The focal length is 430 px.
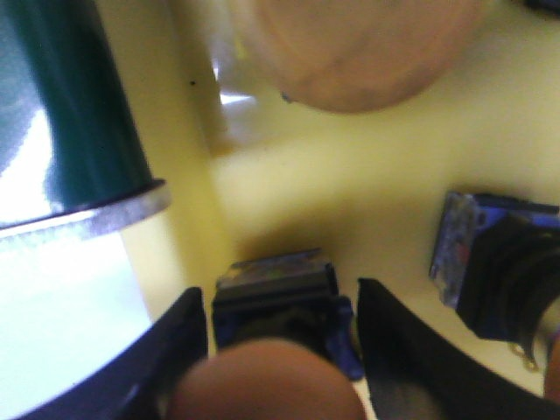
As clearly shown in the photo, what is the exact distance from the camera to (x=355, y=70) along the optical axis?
65mm

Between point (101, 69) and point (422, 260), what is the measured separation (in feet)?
0.397

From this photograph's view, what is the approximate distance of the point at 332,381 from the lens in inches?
3.12

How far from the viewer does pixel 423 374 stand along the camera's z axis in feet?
0.239

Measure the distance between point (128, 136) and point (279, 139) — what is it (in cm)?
6.8

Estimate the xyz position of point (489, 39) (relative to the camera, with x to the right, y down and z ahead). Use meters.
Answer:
(0.066, -0.050, 0.136)

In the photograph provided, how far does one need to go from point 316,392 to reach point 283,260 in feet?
0.213

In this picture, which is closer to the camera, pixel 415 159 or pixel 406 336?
pixel 406 336

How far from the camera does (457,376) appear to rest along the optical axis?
0.071 m

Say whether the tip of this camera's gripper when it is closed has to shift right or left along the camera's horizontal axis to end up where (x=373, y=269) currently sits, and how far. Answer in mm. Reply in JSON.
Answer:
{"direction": "right", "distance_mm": 31}

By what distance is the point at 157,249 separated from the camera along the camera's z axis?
12.2 centimetres

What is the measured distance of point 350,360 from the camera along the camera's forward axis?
9.6 cm

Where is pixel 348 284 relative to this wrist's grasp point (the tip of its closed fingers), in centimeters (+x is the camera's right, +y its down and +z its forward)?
(2.3, -0.1, 4.0)

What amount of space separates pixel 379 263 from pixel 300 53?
106 millimetres

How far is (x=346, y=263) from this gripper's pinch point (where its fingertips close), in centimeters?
4.5

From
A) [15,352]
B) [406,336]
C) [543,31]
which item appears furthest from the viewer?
[15,352]

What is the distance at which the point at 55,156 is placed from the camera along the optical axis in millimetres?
76

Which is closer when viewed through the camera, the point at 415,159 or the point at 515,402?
the point at 515,402

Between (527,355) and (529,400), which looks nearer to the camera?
(529,400)

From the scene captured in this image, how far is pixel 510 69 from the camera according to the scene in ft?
0.452

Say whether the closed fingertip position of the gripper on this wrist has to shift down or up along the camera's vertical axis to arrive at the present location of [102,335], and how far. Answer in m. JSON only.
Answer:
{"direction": "down", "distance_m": 0.020}

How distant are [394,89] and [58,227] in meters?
0.063

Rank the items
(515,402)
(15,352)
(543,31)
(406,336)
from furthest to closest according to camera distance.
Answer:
(15,352) > (543,31) > (406,336) > (515,402)

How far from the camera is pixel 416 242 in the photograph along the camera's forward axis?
152 millimetres

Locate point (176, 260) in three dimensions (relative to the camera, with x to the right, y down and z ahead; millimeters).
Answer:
(-29, 17, 123)

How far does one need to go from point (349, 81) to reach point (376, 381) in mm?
50

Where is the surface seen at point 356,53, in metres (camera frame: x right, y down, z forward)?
(0.012, -0.022, 0.064)
